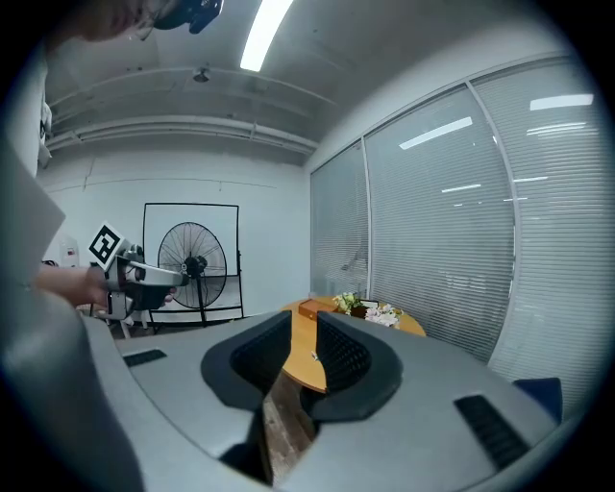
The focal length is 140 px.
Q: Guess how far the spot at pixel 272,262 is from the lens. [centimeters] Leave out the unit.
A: 227.5
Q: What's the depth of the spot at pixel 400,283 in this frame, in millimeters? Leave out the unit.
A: 1071
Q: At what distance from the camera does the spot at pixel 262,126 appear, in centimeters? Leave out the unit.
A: 164.3
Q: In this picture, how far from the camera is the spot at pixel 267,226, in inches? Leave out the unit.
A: 89.4
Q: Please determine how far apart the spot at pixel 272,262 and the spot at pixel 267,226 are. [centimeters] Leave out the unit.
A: 58.9
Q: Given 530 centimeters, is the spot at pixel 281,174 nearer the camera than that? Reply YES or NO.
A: YES
